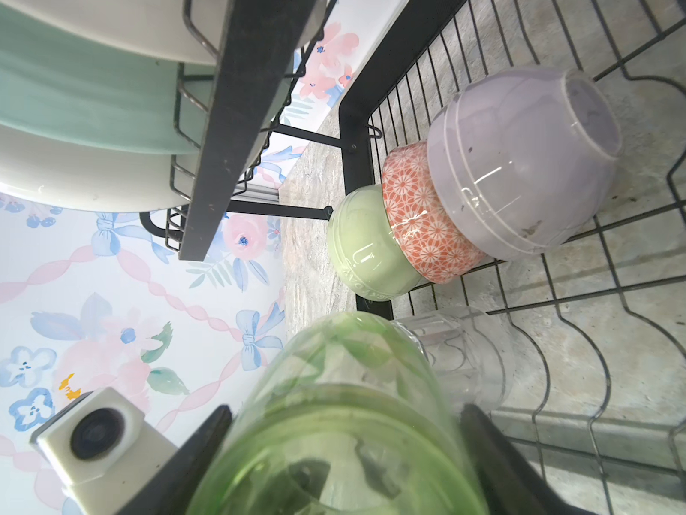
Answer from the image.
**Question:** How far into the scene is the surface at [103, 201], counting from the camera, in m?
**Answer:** ~0.146 meters.

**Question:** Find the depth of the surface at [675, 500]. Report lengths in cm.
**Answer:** ~16.4 centimeters.

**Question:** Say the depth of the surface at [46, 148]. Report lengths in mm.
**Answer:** ~131 millimeters.

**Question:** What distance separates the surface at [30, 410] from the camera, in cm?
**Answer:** ~50.5 centimeters.

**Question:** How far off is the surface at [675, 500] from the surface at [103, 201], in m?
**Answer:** ~0.349 meters.

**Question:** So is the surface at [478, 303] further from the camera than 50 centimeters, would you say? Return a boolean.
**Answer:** False

